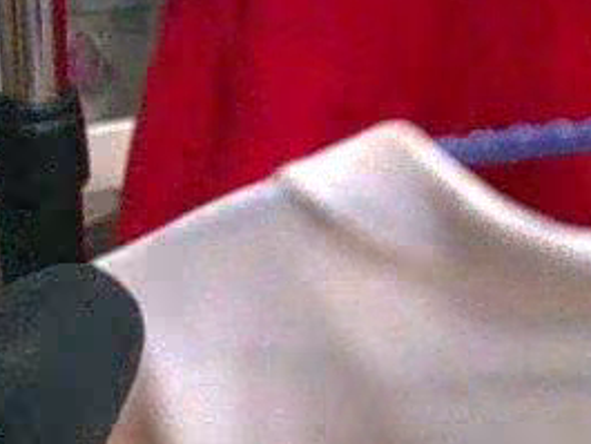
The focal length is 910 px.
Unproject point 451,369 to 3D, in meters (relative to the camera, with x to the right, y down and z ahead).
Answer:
(0.044, 0.041, 0.248)

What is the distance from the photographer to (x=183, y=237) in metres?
0.266

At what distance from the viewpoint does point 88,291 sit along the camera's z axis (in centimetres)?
9.2

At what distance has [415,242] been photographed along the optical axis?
0.759 feet

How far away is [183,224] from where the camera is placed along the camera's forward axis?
0.868 ft

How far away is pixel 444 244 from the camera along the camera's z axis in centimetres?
22.4

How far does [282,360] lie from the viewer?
0.879 ft

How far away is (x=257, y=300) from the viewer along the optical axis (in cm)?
26.2

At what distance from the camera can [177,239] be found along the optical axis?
0.877 ft

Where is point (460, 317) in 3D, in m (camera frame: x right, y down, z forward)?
(0.045, 0.026, 0.240)

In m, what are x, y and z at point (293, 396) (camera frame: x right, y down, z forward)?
(0.000, 0.052, 0.269)

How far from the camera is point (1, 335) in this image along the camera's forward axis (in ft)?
0.261
